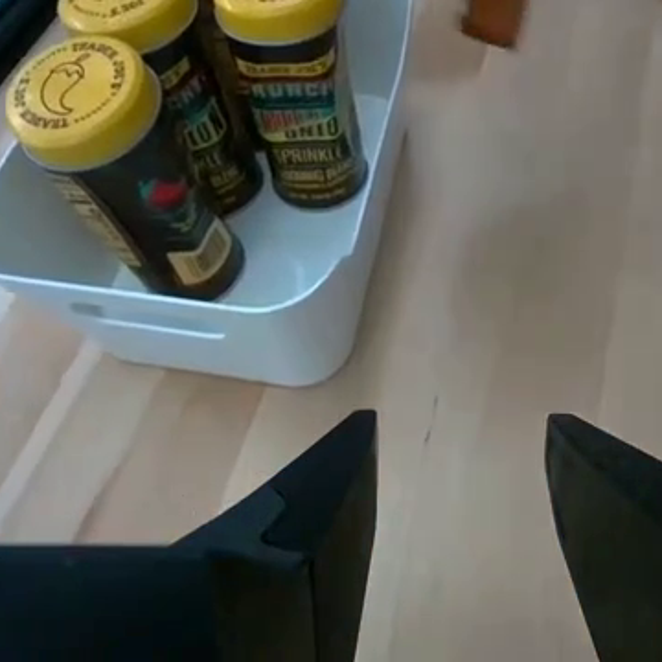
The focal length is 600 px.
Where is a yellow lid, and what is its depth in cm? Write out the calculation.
Pixel: (83, 92)
Opposite edges: (19, 140), (144, 67)
Size in pixels = sqrt((144 - 19)**2 + (140 - 67)**2) = 145 px
Actual size ~ 4.6 cm
Distance = focal length * actual size / size in pixels = 600 * 4.6 / 145 = 19.0 cm
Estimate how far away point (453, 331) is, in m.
0.27
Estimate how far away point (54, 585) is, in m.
0.04
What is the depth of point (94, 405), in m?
0.26
